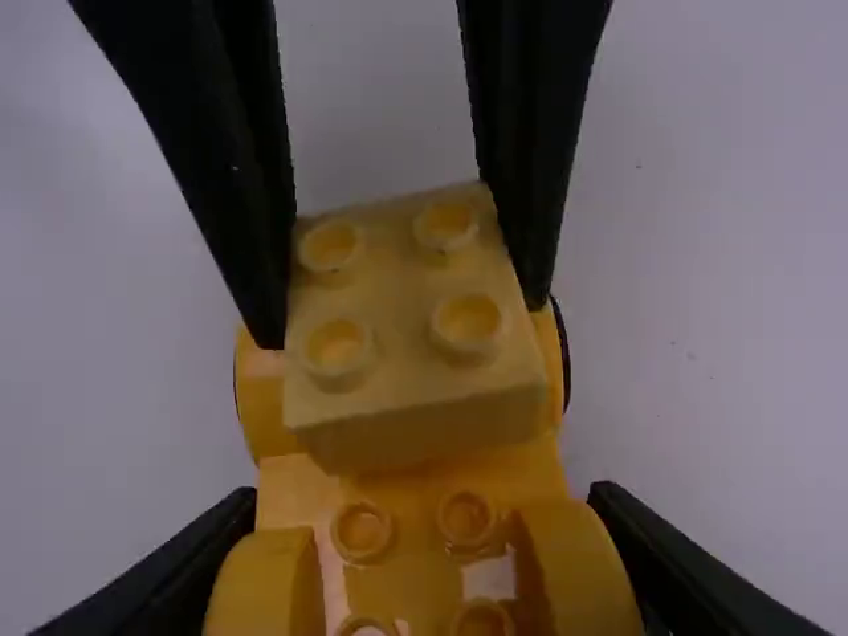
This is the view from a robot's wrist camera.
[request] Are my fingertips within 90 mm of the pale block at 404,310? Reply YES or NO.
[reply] YES.
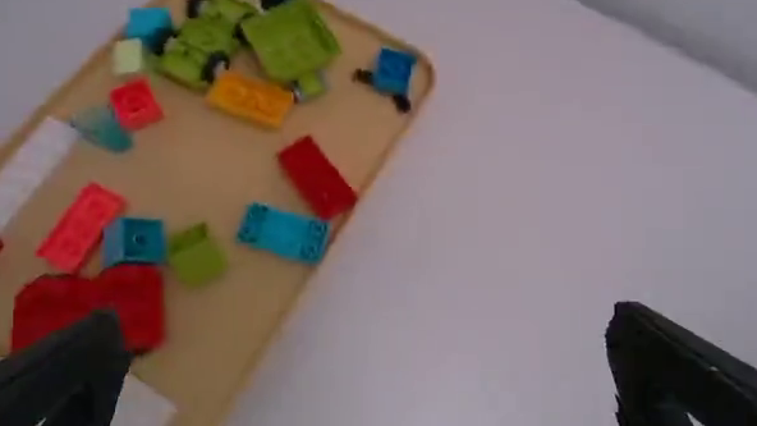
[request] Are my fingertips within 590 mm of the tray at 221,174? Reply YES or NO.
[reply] YES.
